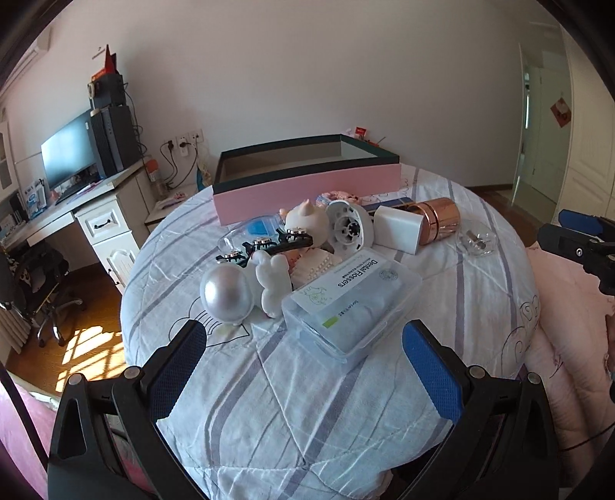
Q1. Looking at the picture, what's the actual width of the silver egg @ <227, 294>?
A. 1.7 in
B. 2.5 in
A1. A

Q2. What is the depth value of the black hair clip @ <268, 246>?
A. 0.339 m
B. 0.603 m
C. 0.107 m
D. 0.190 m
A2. D

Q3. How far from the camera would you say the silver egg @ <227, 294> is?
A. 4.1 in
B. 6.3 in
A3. B

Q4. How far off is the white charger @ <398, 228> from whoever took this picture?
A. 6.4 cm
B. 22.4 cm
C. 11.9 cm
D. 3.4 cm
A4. B

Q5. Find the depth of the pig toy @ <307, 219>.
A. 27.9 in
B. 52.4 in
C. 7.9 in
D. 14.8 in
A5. C

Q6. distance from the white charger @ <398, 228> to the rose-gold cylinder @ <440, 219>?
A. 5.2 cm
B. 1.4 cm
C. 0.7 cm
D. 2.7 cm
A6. A

